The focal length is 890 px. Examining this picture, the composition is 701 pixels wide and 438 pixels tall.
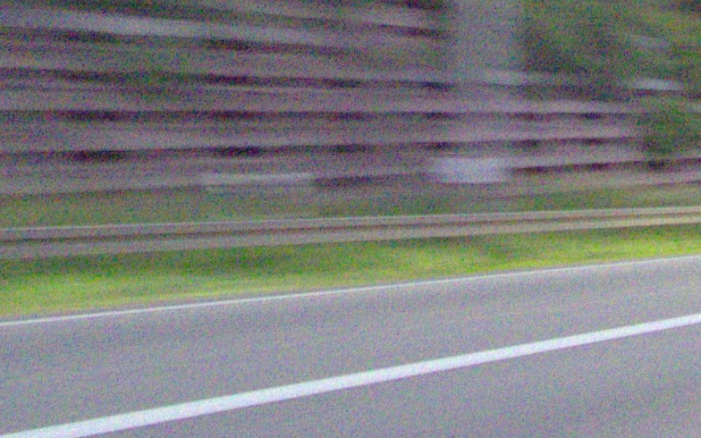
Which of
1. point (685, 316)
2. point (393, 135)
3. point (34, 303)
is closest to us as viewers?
point (685, 316)

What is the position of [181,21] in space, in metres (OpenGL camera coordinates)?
(-2.79, 3.18, -14.95)

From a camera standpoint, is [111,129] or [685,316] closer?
[685,316]

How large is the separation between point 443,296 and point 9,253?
458 cm

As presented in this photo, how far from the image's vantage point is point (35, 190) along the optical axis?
13390 millimetres

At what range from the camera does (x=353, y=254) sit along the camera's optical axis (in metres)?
13.1

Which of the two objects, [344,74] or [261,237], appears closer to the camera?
[261,237]

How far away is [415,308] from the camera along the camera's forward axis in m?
9.17

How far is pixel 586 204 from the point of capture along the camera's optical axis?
1767cm

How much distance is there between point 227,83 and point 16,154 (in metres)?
3.81

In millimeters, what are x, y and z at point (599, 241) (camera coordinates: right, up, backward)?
(4275, -386, -14916)

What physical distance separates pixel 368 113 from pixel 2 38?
22.0 ft

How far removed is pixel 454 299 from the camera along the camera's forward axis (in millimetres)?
9861

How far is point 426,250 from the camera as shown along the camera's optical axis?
1266 cm

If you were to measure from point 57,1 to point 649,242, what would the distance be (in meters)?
10.6

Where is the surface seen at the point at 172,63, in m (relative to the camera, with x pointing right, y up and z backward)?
(-2.88, 2.45, -14.64)

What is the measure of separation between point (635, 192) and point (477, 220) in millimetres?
7265

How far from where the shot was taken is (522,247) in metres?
13.9

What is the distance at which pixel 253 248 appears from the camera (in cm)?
1137

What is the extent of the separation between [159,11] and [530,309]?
28.4 feet

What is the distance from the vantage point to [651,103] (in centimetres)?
2216

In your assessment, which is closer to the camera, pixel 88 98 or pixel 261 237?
pixel 261 237

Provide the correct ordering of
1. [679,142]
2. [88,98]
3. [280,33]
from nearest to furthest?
[88,98], [280,33], [679,142]
